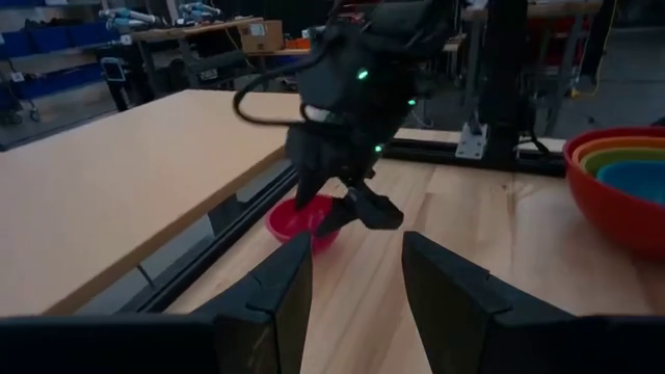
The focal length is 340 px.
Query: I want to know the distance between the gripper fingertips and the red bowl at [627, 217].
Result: Approximately 16.4 inches.
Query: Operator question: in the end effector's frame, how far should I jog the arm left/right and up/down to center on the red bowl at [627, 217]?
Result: 12.6 inches right, 4.0 inches down.
